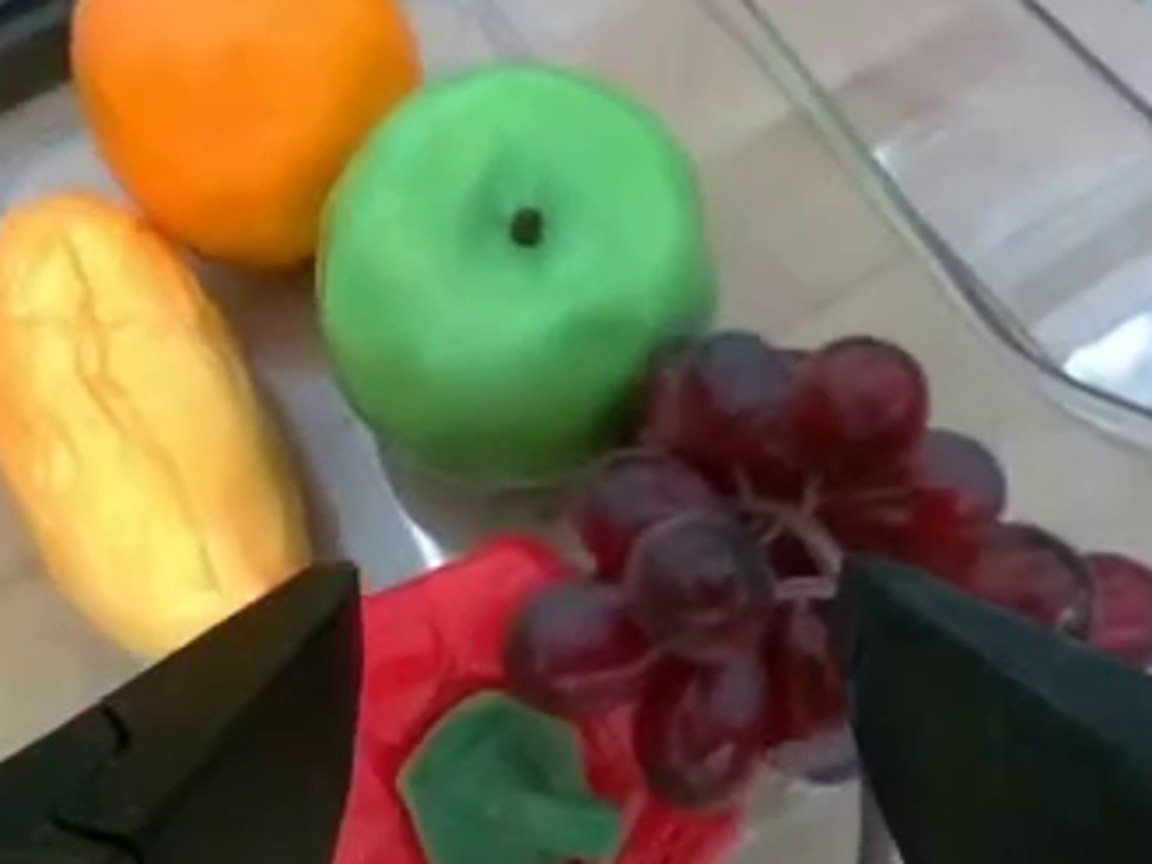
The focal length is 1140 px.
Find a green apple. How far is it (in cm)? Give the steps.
Position in the image: (516, 264)
Edges: (369, 425), (643, 107)
Size in the image = √((643 − 369)² + (425 − 107)²) = 420 px
True size ≈ 7.8 cm
Depth = focal length × true size ÷ size in the image = 1140 × 7.8 ÷ 420 = 21.2 cm
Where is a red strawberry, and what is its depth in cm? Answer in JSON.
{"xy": [516, 802], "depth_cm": 16.1}
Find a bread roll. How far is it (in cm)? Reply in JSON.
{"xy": [134, 421], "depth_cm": 21.3}
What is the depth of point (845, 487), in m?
0.158
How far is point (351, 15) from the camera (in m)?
0.232
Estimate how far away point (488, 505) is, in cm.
25.4
